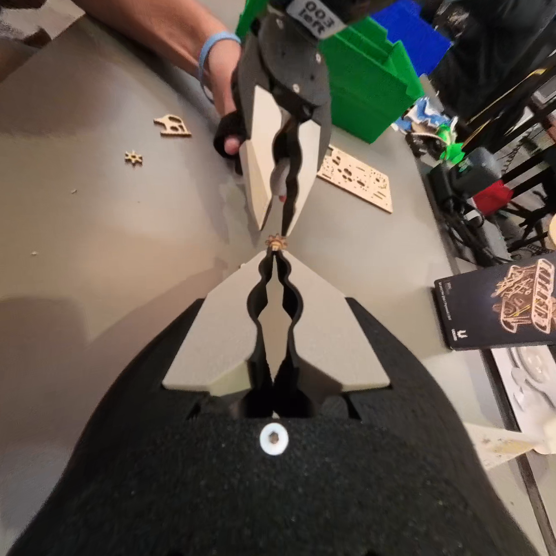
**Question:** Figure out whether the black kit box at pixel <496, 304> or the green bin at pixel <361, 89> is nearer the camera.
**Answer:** the black kit box

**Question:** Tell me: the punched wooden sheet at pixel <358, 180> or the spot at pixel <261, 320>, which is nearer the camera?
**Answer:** the spot at pixel <261, 320>

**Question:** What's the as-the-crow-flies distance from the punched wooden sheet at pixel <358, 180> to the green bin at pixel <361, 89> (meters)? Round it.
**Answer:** 0.14 m

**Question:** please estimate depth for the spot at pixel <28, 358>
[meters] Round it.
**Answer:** 0.14 m

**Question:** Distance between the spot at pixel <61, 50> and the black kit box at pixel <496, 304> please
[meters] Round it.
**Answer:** 0.56 m

